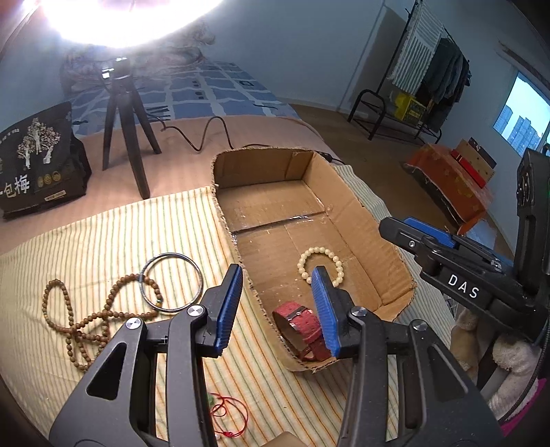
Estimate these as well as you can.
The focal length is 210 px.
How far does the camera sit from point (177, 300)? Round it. 19 cm
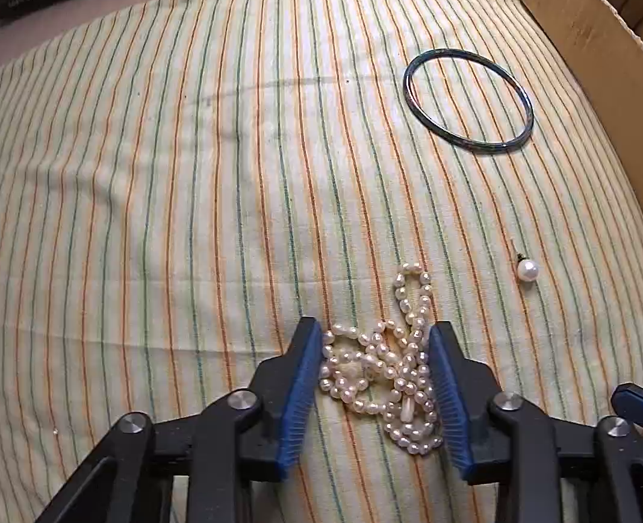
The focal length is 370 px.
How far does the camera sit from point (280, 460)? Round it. 7 cm
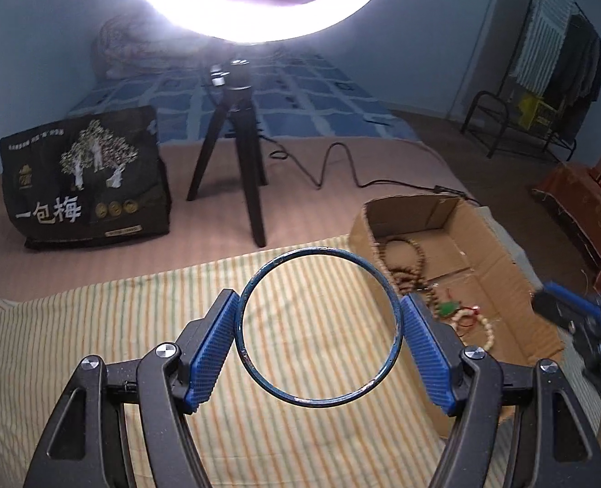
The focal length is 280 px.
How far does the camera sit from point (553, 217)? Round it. 111 cm
